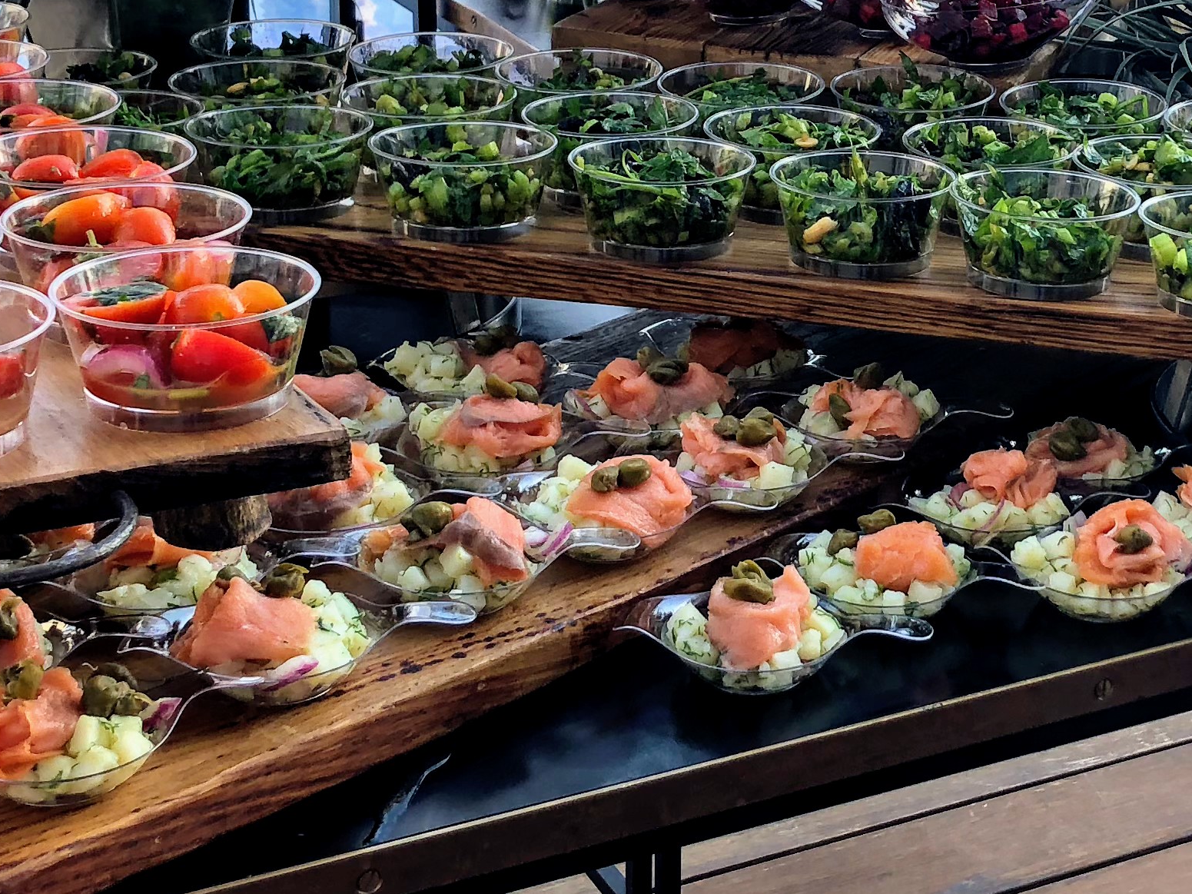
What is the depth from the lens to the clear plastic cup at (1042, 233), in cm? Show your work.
Edges: (947, 199), (1137, 199)
Actual size parallel to the image plane ~ 9.0 cm
Size in pixels = 1137 - 947 = 190 px
Focal length ~ 2500 px
Depth = focal length * actual size / size in pixels = 2500 * 9.0 / 190 = 118.4 cm
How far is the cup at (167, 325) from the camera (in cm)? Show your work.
Edges: (48, 287), (318, 287)
Actual size parallel to the image plane ~ 9.4 cm
Size in pixels = 318 - 48 = 270 px
Depth = focal length * actual size / size in pixels = 2500 * 9.4 / 270 = 87.0 cm
